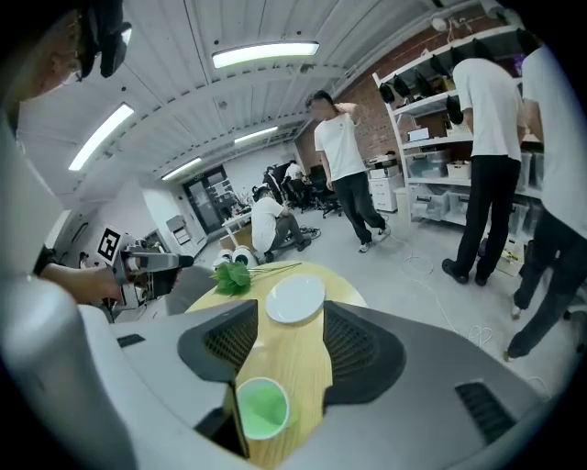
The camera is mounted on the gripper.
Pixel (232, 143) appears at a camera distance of 3.658 m.
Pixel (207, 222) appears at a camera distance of 5.121 m.
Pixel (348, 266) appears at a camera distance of 1.398 m.
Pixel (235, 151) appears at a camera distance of 4.211 m.
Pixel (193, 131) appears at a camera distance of 2.252 m.
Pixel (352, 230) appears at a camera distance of 2.041 m.
